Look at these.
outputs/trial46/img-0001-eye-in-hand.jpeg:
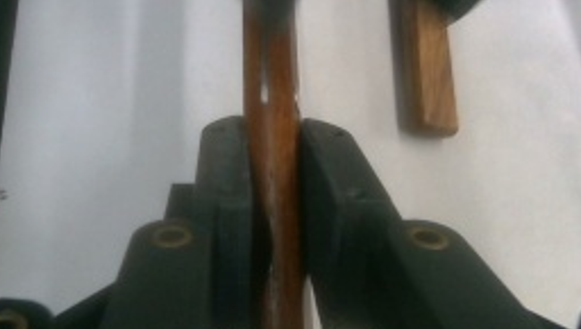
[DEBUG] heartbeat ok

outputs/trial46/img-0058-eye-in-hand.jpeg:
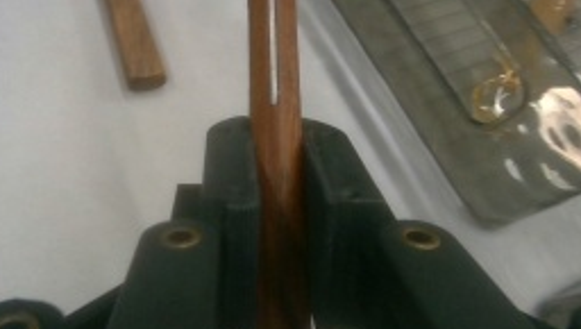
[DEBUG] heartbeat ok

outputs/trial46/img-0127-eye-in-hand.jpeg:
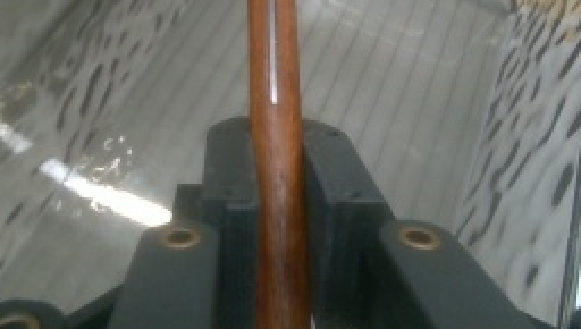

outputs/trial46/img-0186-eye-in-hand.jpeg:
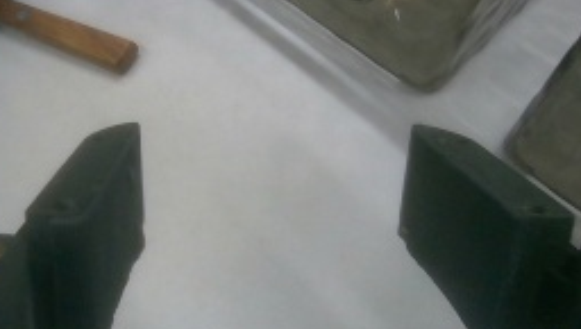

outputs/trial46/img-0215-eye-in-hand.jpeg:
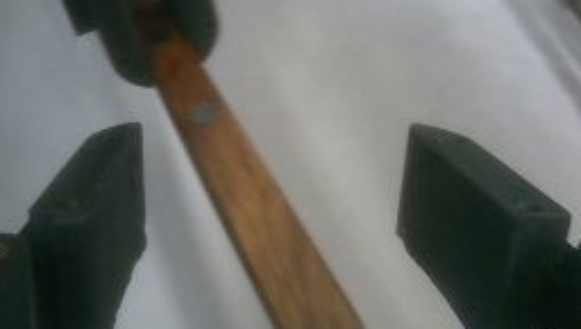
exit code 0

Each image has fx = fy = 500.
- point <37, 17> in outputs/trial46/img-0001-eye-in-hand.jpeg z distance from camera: 14.2cm.
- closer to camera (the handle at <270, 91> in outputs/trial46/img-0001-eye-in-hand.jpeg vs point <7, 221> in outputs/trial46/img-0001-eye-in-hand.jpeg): The handle at <270, 91> in outputs/trial46/img-0001-eye-in-hand.jpeg.
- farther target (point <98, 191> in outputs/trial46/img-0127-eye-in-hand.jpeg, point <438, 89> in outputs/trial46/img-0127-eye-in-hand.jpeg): Point <438, 89> in outputs/trial46/img-0127-eye-in-hand.jpeg.
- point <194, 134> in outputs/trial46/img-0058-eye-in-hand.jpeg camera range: 19.6cm.
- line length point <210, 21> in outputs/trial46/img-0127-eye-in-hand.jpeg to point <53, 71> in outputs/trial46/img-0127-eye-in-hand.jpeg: 8.0cm.
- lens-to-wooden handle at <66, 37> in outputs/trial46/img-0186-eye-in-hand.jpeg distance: 21.5cm.
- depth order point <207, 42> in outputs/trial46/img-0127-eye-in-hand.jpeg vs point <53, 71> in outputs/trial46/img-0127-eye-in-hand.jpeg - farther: Point <207, 42> in outputs/trial46/img-0127-eye-in-hand.jpeg.
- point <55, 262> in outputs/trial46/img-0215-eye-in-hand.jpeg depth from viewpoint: 6.5cm.
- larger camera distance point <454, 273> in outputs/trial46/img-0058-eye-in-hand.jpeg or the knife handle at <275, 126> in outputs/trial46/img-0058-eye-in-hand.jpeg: The knife handle at <275, 126> in outputs/trial46/img-0058-eye-in-hand.jpeg.
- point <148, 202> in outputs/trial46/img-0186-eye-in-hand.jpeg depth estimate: 19.0cm.
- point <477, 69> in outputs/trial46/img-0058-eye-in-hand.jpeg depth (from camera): 18.6cm.
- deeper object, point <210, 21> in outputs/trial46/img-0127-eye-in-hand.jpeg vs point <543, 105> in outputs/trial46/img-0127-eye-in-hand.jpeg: Point <210, 21> in outputs/trial46/img-0127-eye-in-hand.jpeg.
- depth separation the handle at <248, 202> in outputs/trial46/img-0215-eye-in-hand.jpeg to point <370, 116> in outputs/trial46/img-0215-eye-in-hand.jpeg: 9.2cm.
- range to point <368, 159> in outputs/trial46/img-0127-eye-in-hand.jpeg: 22.1cm.
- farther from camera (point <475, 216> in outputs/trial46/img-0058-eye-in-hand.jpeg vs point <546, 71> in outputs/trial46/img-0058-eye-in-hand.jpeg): Point <475, 216> in outputs/trial46/img-0058-eye-in-hand.jpeg.
